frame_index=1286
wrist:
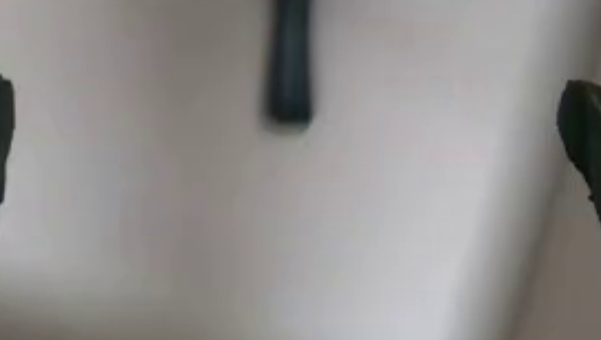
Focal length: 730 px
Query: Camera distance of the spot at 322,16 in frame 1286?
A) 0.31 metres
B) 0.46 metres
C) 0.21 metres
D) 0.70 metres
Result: A) 0.31 metres
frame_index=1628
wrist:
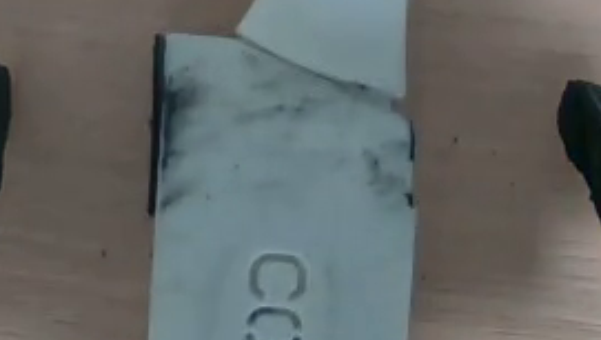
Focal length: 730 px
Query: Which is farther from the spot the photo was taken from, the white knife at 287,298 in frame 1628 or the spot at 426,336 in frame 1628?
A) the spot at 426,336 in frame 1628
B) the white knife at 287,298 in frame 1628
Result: A) the spot at 426,336 in frame 1628
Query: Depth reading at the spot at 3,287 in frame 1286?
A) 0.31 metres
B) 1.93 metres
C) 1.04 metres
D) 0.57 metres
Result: A) 0.31 metres
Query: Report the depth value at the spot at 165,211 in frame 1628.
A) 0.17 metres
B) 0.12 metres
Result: B) 0.12 metres
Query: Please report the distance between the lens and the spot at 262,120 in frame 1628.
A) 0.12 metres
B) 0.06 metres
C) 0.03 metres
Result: A) 0.12 metres
